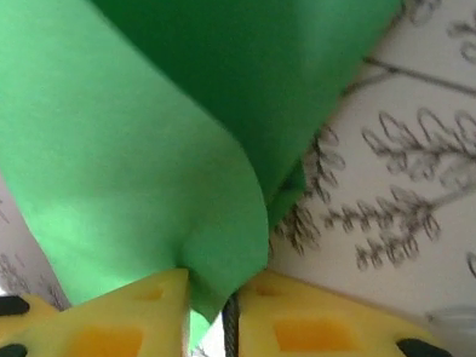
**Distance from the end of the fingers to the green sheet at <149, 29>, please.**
5.3cm

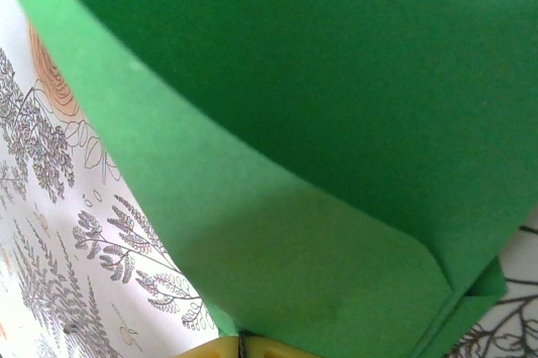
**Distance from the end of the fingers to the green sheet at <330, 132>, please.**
5.9cm

